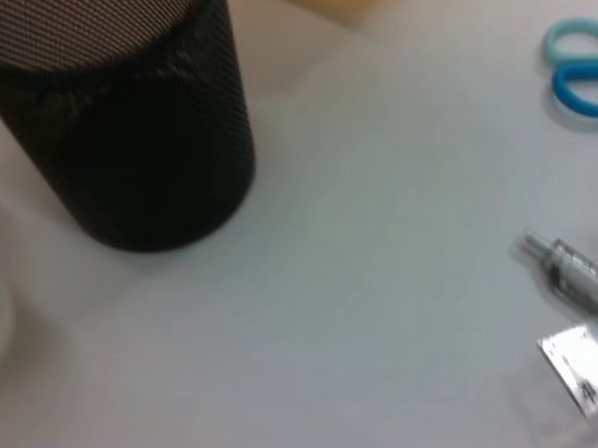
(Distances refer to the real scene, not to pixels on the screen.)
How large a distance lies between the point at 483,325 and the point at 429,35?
5.36 inches

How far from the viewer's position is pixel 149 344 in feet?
0.796

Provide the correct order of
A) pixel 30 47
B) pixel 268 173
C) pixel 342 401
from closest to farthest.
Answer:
1. pixel 30 47
2. pixel 342 401
3. pixel 268 173

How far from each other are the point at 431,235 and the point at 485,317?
0.121 ft

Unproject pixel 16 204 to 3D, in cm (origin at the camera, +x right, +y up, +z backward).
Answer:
(-11.3, 0.8, -27.1)

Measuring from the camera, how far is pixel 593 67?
281mm

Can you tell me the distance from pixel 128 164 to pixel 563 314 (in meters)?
0.159

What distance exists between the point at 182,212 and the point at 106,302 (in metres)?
0.046

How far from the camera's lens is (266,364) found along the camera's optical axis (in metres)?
0.237

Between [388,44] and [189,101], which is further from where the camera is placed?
[388,44]

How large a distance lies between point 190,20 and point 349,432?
0.141 metres

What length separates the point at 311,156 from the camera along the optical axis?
0.274 metres

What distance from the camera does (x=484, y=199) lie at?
26.2 cm

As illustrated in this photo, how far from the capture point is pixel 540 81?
28.6 cm

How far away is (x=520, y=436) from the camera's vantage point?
0.223 meters

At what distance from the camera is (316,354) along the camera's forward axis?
23.8 centimetres

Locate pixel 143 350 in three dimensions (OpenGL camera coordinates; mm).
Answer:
(-56, -45, -242)

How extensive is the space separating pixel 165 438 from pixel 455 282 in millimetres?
117

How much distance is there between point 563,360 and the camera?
0.232 m

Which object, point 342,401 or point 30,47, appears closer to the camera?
point 30,47

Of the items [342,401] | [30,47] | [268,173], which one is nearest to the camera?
[30,47]

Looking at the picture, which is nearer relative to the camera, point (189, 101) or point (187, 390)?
point (189, 101)

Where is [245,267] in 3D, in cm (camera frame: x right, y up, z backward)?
(-2.0, -1.6, -25.4)
